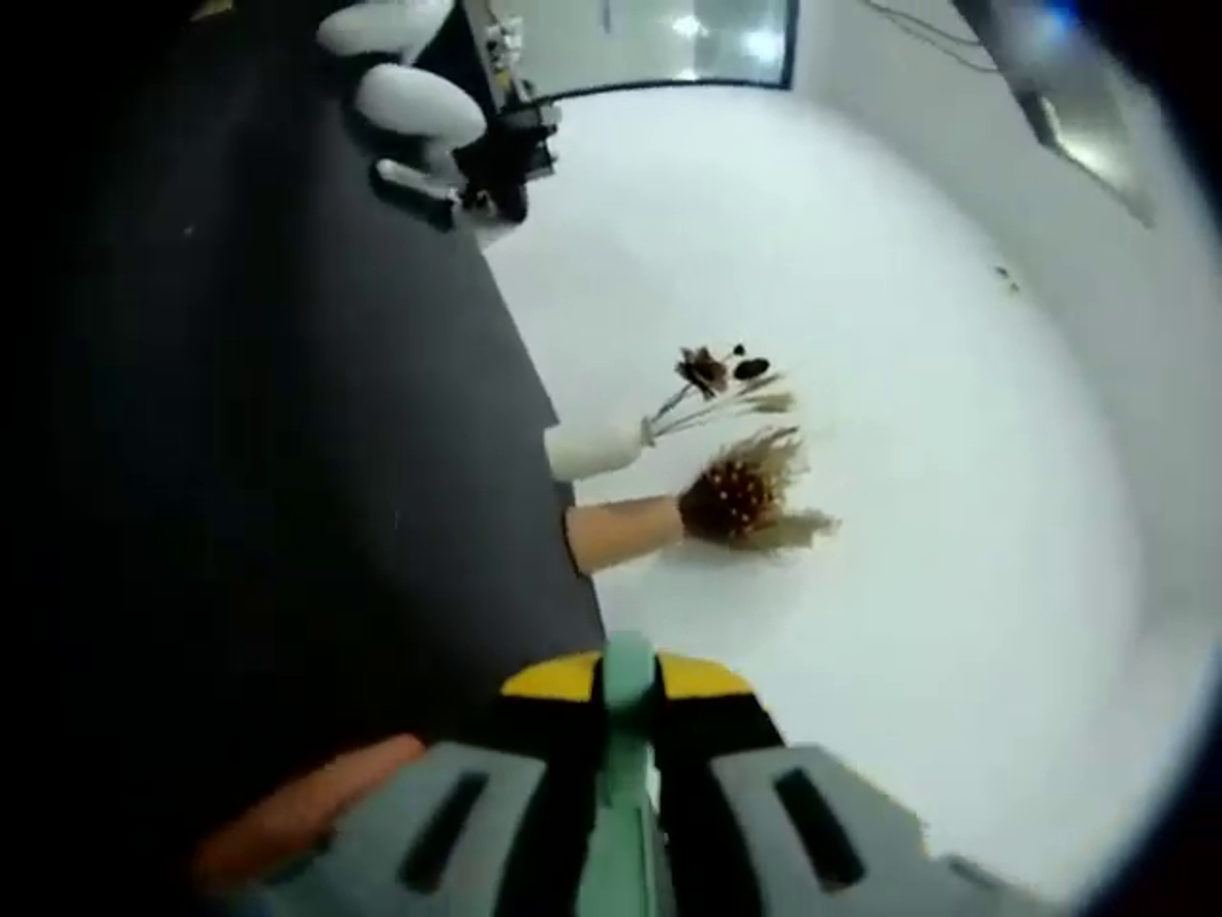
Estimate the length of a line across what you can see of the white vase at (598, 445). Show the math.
Real span ≈ 6.0 cm
Opposite edges: (593, 426), (605, 472)
Span in pixels = √((605 − 593)² + (472 − 426)²) = 48 px
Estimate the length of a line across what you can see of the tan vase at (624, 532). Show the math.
Real span ≈ 7.2 cm
Opposite edges: (617, 500), (631, 558)
Span in pixels = √((631 − 617)² + (558 − 500)²) = 60 px
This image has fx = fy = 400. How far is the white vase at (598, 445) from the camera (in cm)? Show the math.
Depth = focal length × real span ÷ span in pixels = 400 × 6.0 ÷ 48 = 50.0 cm
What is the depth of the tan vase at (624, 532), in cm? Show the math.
Depth = focal length × real span ÷ span in pixels = 400 × 7.2 ÷ 60 = 48.0 cm
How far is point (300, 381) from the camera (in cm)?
8.6
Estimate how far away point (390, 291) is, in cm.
14.9
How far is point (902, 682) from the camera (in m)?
0.477
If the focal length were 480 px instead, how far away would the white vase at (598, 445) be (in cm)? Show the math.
Depth = focal length × real span ÷ span in pixels = 480 × 6.0 ÷ 48 = 60.0 cm
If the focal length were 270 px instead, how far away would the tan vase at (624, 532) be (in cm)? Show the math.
Depth = focal length × real span ÷ span in pixels = 270 × 7.2 ÷ 60 = 32.4 cm
